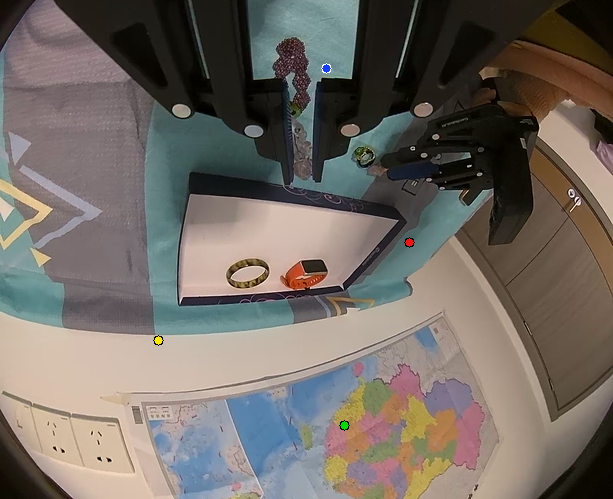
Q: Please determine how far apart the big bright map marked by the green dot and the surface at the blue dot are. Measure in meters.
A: 0.513 metres
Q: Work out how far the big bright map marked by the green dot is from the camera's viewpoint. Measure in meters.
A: 0.318 metres
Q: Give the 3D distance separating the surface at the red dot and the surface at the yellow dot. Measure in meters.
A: 0.503 metres
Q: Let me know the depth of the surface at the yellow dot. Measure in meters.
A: 0.289 metres
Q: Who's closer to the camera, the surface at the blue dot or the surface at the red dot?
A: the surface at the blue dot
